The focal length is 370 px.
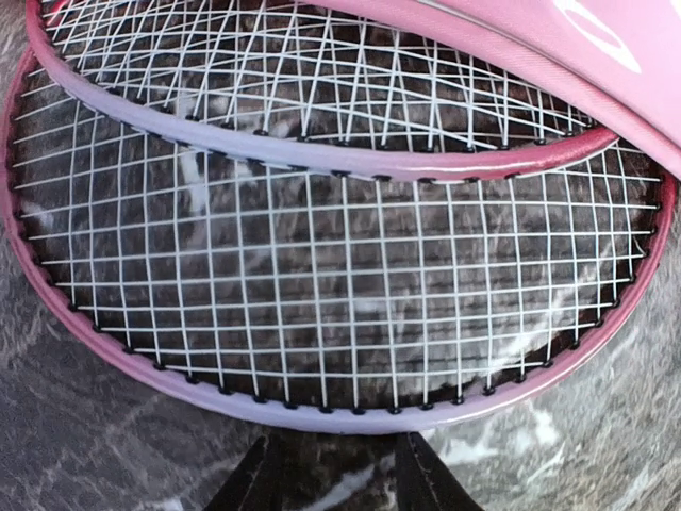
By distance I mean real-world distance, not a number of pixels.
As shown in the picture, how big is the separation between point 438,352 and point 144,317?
0.083 meters

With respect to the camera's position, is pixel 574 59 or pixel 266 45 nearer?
pixel 574 59

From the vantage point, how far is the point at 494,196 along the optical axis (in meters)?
0.096

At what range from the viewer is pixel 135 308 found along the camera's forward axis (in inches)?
3.67

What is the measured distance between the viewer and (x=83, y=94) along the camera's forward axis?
8.0 cm

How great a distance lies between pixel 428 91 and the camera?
9.5cm

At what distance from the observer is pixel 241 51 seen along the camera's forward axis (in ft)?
0.307

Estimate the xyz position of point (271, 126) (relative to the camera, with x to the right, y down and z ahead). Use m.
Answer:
(-0.016, -0.036, 0.095)

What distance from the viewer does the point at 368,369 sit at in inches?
3.74

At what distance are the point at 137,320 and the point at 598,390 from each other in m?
0.150

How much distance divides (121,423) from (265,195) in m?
0.084

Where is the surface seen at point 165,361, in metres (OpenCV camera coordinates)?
(-0.047, 0.030, 0.093)

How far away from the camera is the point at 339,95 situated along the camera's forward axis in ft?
0.310

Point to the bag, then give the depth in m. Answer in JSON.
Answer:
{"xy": [596, 43], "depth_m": 0.067}

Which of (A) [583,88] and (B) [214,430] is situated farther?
(B) [214,430]

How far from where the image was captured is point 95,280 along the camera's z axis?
3.68 inches

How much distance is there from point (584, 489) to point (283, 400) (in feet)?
0.399
